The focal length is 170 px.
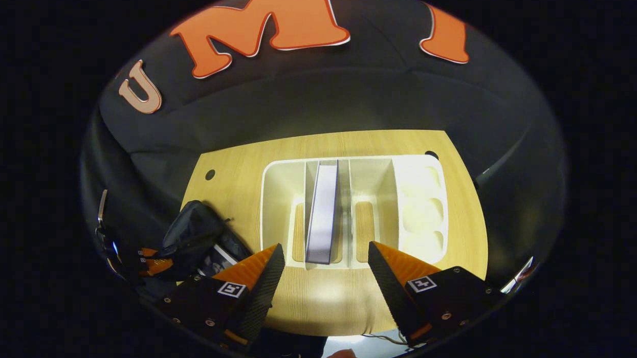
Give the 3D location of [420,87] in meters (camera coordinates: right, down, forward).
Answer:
(0.268, -0.278, 0.304)

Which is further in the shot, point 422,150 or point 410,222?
point 422,150

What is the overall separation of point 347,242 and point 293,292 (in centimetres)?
21.8

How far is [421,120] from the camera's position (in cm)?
44.9

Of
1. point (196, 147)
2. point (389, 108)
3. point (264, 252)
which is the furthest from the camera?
point (196, 147)

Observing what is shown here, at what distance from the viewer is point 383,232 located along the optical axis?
0.341 meters

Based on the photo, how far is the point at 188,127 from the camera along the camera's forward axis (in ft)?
1.456

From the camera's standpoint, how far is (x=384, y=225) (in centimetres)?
33.5

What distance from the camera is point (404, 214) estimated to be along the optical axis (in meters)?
0.248

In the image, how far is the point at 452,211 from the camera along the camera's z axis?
35.5 cm

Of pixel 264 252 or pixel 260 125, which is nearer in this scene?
pixel 264 252

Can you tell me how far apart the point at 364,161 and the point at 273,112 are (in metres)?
0.330

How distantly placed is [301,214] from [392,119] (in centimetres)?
44.1

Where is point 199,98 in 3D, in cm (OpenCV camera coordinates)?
(-35.4, -27.3, 32.9)

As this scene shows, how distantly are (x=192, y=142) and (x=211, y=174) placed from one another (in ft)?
0.632

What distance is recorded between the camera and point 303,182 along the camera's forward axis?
0.386 metres

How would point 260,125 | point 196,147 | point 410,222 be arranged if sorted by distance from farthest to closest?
point 196,147 → point 260,125 → point 410,222

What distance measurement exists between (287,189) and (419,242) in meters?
0.330

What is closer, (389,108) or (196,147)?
(389,108)

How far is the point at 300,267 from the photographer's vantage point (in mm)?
368

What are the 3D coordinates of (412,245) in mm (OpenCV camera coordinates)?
(163, 129, 228)

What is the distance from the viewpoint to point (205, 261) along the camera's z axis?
361 millimetres

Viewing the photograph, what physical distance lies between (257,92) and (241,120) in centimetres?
15.4
